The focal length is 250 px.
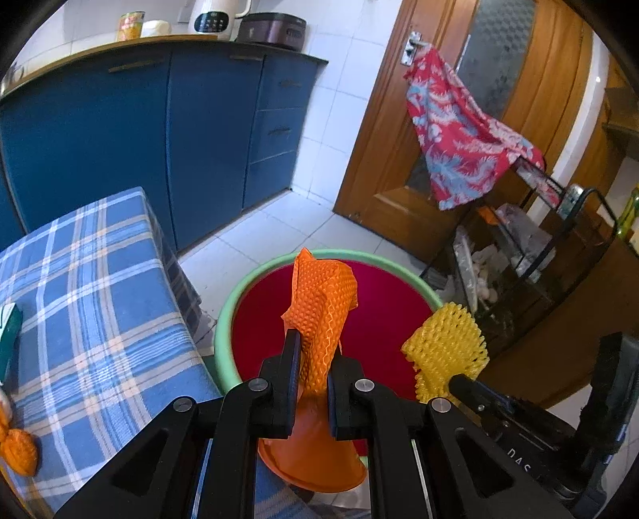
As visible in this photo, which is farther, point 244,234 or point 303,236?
point 303,236

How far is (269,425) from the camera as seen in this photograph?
0.206ft

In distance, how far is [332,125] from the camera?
1056 millimetres

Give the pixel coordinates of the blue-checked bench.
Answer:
(100, 287)

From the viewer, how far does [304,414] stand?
89 mm

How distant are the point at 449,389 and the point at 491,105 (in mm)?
1104

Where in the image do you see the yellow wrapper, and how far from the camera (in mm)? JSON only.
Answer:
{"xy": [447, 351], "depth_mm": 158}

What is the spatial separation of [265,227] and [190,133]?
0.591m

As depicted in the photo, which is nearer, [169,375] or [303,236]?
[169,375]

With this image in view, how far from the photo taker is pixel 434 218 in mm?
1051

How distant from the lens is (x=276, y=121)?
912 millimetres

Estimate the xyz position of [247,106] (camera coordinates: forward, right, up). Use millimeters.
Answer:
(720, -239, 601)

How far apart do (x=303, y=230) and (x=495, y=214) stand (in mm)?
850

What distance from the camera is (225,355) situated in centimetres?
16.9

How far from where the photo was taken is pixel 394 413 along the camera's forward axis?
62mm

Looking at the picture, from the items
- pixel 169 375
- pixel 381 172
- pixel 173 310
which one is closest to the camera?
pixel 169 375

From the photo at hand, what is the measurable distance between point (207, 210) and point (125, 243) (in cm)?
75.1

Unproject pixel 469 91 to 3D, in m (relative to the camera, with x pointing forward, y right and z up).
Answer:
(0.645, 0.637, 0.740)

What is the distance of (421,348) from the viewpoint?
6.15 inches

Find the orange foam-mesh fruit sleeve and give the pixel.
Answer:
(321,314)
